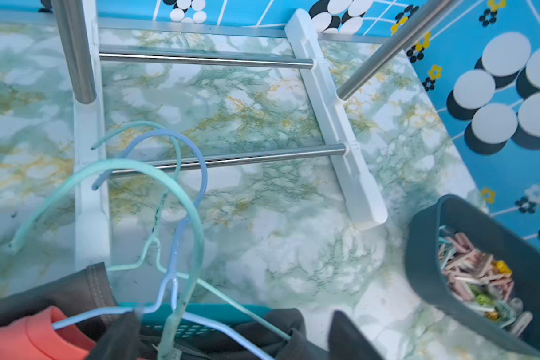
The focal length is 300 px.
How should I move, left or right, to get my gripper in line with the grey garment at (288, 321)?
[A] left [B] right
[B]

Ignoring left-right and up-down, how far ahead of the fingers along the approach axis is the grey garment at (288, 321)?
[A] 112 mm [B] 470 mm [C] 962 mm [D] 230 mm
[A]

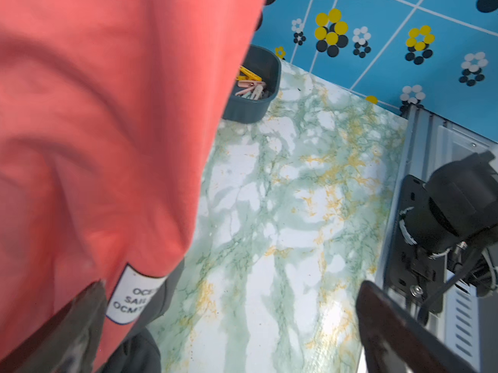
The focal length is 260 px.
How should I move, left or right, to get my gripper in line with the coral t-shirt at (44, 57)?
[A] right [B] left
[B]

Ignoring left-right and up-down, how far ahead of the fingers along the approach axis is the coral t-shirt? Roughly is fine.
15 mm

